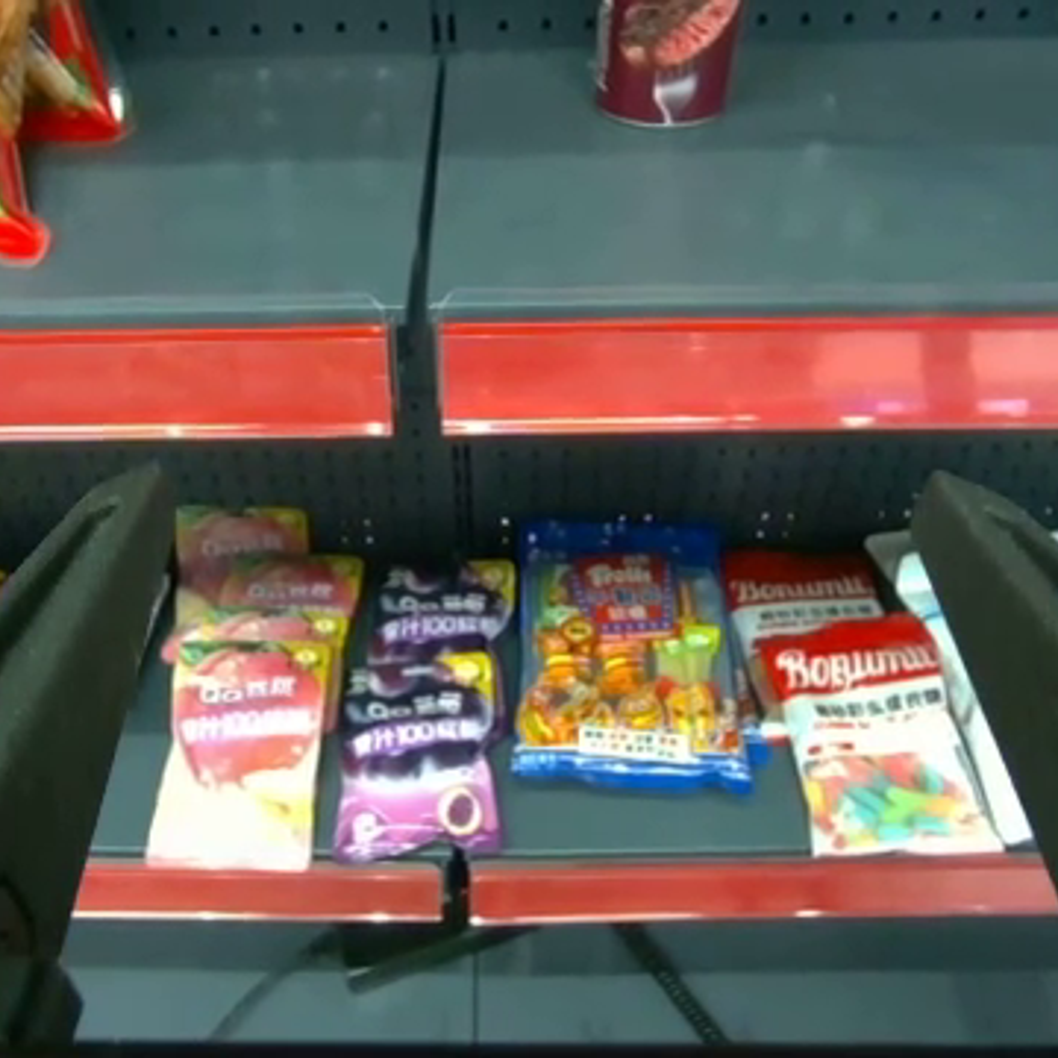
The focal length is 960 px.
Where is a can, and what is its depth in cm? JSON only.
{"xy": [645, 77], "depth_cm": 45.5}
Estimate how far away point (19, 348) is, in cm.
35.1
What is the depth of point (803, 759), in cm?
66.2
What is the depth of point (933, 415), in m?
0.35
